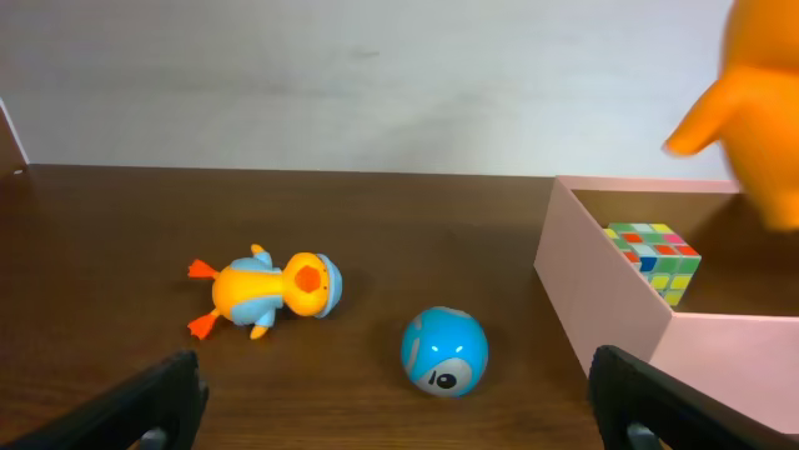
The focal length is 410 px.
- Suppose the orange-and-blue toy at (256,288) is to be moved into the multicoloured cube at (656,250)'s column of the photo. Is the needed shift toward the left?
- No.
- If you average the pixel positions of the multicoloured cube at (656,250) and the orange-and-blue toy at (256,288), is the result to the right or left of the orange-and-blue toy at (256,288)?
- Right.
